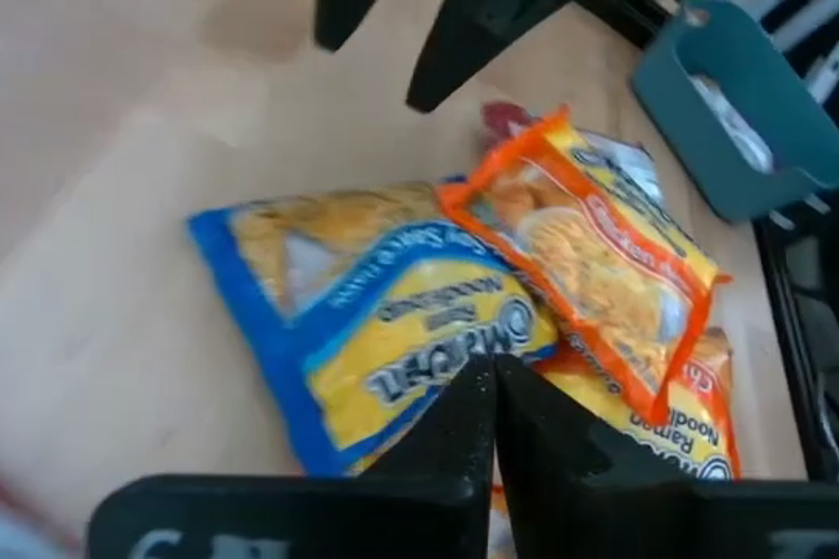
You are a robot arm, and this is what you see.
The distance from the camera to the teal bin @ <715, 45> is 0.50 m.
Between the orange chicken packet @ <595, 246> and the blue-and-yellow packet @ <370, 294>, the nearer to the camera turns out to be the blue-and-yellow packet.
